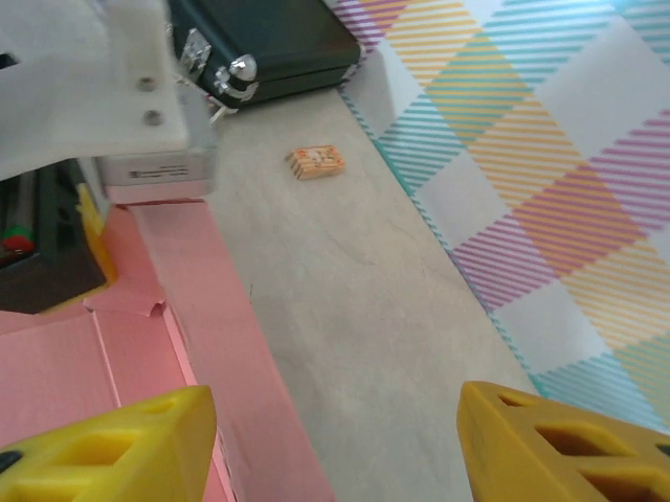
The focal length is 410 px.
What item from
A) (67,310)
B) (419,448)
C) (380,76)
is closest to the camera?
(67,310)

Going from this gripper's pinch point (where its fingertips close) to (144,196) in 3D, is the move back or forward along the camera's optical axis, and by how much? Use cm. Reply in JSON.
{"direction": "forward", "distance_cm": 6.2}

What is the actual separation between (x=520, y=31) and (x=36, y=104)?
42.0 centimetres

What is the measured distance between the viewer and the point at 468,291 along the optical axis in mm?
472

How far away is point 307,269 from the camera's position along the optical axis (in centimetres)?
36.2

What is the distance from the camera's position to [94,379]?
23.6 cm

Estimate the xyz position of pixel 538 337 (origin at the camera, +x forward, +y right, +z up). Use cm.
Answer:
(46.0, 23.4, -9.6)

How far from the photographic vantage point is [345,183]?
448 mm

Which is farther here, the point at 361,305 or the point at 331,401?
the point at 361,305

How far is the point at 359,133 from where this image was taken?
51.1 centimetres

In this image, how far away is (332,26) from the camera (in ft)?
1.53

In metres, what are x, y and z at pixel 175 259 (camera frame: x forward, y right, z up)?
(0.182, -0.069, -0.003)

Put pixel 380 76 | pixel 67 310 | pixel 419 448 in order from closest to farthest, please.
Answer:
pixel 67 310 → pixel 419 448 → pixel 380 76

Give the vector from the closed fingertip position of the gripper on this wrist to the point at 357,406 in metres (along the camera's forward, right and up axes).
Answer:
(0.228, 0.020, -0.085)

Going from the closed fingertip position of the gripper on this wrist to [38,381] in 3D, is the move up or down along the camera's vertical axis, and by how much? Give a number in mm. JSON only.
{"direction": "down", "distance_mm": 35}

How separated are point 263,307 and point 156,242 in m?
0.15

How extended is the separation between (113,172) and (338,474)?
0.814ft

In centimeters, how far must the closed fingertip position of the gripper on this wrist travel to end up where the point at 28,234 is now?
11.3

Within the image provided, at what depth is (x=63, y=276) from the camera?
171 millimetres

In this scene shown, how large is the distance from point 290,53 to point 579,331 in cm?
40.7

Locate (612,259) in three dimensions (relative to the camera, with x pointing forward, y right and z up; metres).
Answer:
(0.392, 0.272, -0.007)

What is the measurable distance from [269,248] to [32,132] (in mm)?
233

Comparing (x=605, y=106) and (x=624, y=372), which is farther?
(x=624, y=372)

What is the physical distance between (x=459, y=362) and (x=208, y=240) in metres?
0.30

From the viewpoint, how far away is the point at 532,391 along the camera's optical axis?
0.44 meters

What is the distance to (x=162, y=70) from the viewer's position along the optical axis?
14.6cm

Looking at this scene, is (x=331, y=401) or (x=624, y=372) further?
(x=624, y=372)
